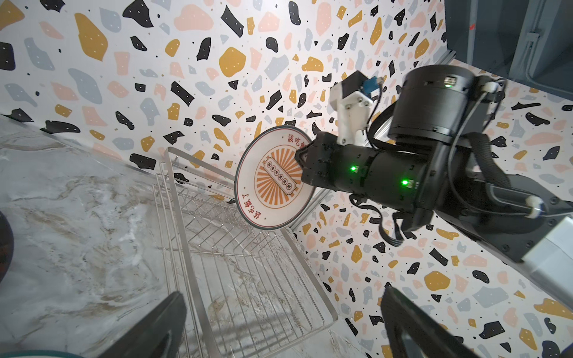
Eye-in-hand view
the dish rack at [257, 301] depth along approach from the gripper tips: 22 cm.
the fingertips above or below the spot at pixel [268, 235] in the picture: Below.
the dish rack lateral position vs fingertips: Left by 6 cm.
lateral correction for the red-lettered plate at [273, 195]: Left.
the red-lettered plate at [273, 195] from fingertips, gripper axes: Left by 2 cm, down by 8 cm, forward by 24 cm.
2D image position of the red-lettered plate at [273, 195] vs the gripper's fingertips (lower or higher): Higher.
